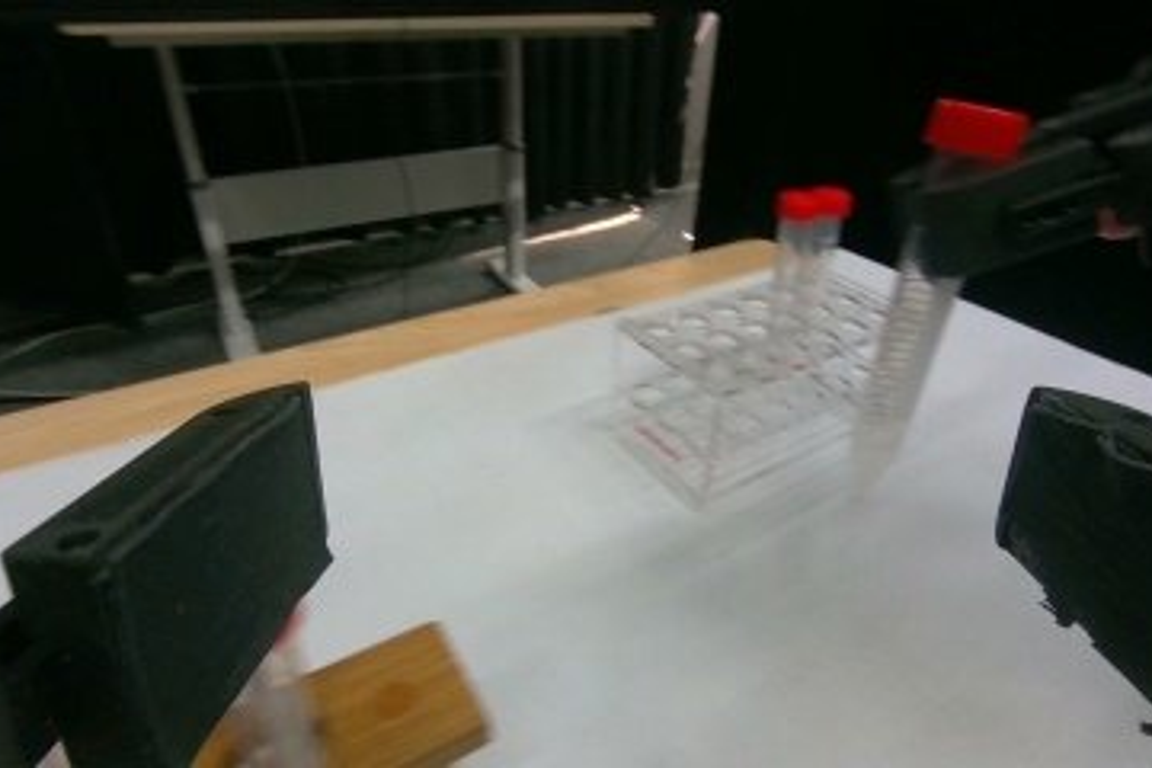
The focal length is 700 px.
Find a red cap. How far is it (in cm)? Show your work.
Position in the image: (971, 129)
Opposite edges: (930, 121), (1021, 139)
Apparent span = √((1021 − 930)² + (139 − 121)²) = 93 px
Physical span ≈ 2.1 cm
Distance from the camera = focal length × physical span ÷ apparent span = 700 × 2.1 ÷ 93 = 15.8 cm
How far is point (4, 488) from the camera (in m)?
0.342
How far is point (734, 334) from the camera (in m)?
0.369
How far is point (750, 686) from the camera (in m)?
0.269
